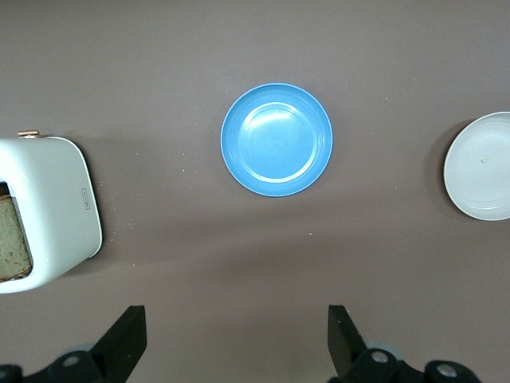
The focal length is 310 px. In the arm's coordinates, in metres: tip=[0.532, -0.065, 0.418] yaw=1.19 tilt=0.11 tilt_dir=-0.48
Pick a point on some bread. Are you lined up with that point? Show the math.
Bread: at (14, 258)
Spot straight below the gripper: (254, 185)
Gap right in the picture ≈ -0.339 m
Gap up in the picture ≈ -0.076 m
Picture right, in the arm's axes = (cos(yaw), sin(yaw)) = (cos(1.19), sin(1.19)) = (0.372, 0.928)
Picture up, in the arm's axes = (-sin(yaw), cos(yaw)) = (-0.928, 0.372)
Move = gap right * picture right + gap up * picture up = -0.339 * (0.372, 0.928) + (-0.076) * (-0.928, 0.372) = (-0.056, -0.343) m
New position = tip + move = (0.532, -0.065) + (-0.056, -0.343) = (0.476, -0.408) m
Distance to move = sqrt((-0.056)^2 + (-0.343)^2) = 0.348 m
Lined up (within 0.02 m)? 0.348 >= 0.02, so no
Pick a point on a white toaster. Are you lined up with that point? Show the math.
White toaster: at (43, 171)
Spot straight below the gripper: (254, 185)
Gap right in the picture ≈ -0.305 m
Gap up in the picture ≈ 0.045 m
Picture right, in the arm's axes = (cos(yaw), sin(yaw)) = (cos(1.19), sin(1.19)) = (0.372, 0.928)
Picture up, in the arm's axes = (-sin(yaw), cos(yaw)) = (-0.928, 0.372)
Move = gap right * picture right + gap up * picture up = -0.305 * (0.372, 0.928) + 0.045 * (-0.928, 0.372) = (-0.155, -0.266) m
New position = tip + move = (0.532, -0.065) + (-0.155, -0.266) = (0.377, -0.331) m
Distance to move = sqrt((-0.155)^2 + (-0.266)^2) = 0.308 m
Lined up (within 0.02 m)? 0.308 >= 0.02, so no
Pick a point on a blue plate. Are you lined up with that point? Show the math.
Blue plate: at (276, 133)
Spot straight below the gripper: (254, 185)
Gap right in the picture ≈ 0.041 m
Gap up in the picture ≈ 0.092 m
Picture right, in the arm's axes = (cos(yaw), sin(yaw)) = (cos(1.19), sin(1.19)) = (0.372, 0.928)
Picture up, in the arm's axes = (-sin(yaw), cos(yaw)) = (-0.928, 0.372)
Move = gap right * picture right + gap up * picture up = 0.041 * (0.372, 0.928) + 0.092 * (-0.928, 0.372) = (-0.070, 0.072) m
New position = tip + move = (0.532, -0.065) + (-0.070, 0.072) = (0.462, 0.007) m
Distance to move = sqrt((-0.070)^2 + 0.072^2) = 0.100 m
Lined up (within 0.02 m)? 0.100 >= 0.02, so no
